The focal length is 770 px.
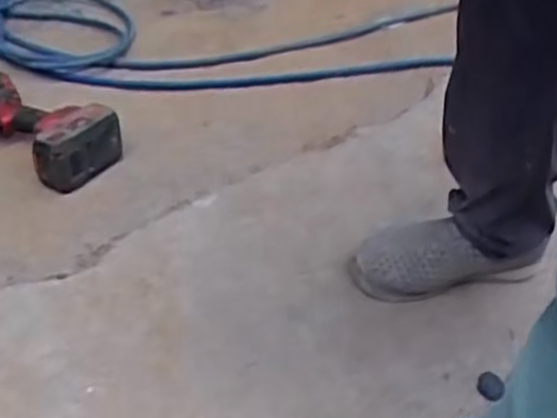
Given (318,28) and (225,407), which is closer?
(225,407)

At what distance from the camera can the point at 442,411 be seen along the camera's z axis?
2.690 ft

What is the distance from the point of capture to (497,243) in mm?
874

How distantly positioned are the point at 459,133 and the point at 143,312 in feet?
1.274

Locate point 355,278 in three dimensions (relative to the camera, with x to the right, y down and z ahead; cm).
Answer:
(8.9, 8.0, 90.4)

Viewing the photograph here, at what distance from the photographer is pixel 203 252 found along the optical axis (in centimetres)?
93.2

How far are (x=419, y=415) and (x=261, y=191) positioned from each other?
1.176 ft

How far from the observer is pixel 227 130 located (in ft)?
3.462

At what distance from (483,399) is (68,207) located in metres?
0.540

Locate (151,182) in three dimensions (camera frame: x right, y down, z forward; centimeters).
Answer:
(-17.1, -3.5, 103.3)

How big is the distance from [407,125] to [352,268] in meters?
0.328

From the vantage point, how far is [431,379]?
849 millimetres

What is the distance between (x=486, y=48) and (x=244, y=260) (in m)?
0.375

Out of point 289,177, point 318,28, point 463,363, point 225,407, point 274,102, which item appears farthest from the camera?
point 318,28

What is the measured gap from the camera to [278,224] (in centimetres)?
98.0

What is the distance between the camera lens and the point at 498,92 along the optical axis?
737mm

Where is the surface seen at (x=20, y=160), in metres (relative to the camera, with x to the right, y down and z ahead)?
(-0.351, -0.066, 1.036)

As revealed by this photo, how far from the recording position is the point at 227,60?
1268 millimetres

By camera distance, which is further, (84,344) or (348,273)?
(348,273)

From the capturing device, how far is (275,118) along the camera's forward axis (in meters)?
1.124

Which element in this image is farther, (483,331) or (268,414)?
(483,331)

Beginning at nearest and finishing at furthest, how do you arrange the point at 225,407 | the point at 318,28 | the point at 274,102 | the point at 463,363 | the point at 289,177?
1. the point at 225,407
2. the point at 463,363
3. the point at 289,177
4. the point at 274,102
5. the point at 318,28

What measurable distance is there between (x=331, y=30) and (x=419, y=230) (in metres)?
0.551
